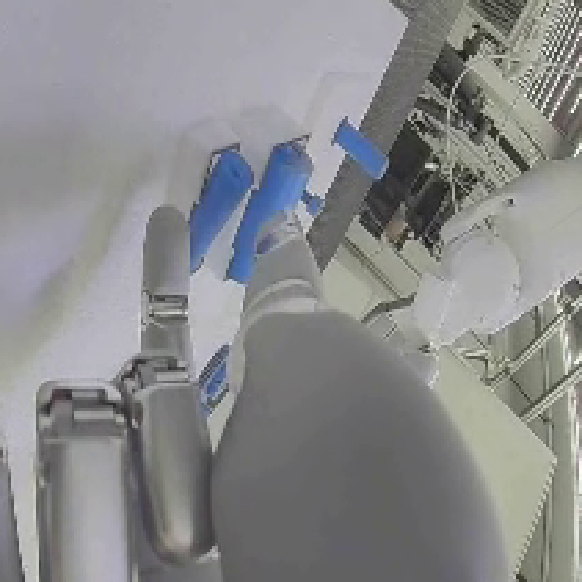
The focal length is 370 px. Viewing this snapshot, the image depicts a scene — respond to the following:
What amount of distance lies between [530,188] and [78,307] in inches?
18.22

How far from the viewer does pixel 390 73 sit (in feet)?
1.22

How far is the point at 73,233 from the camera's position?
10.0cm

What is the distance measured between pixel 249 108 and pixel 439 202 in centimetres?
195.5

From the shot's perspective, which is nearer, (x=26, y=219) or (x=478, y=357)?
(x=26, y=219)

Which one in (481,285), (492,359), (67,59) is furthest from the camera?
(492,359)

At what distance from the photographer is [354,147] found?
271 millimetres

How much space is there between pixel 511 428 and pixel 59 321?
4.944 ft

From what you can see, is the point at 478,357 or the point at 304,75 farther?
the point at 478,357

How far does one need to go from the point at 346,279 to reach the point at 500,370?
1.23 metres

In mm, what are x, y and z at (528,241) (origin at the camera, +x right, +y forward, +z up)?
(272, 385, 50)

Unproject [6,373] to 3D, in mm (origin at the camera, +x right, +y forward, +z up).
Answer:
(-95, 100, -21)

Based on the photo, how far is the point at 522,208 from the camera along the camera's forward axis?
1.281 feet

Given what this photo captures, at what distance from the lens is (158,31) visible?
0.09 meters

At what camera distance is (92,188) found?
98 millimetres

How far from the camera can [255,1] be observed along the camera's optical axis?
12.0 centimetres

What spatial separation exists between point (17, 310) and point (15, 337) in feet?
0.03

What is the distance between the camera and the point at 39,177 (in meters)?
0.08

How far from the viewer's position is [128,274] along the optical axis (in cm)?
14.0

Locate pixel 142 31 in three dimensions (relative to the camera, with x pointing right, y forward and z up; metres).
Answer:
(-0.037, 0.085, 0.056)

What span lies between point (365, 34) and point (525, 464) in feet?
4.69

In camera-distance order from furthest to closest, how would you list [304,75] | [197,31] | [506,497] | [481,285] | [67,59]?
[506,497], [481,285], [304,75], [197,31], [67,59]

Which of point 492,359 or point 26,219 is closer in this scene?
point 26,219
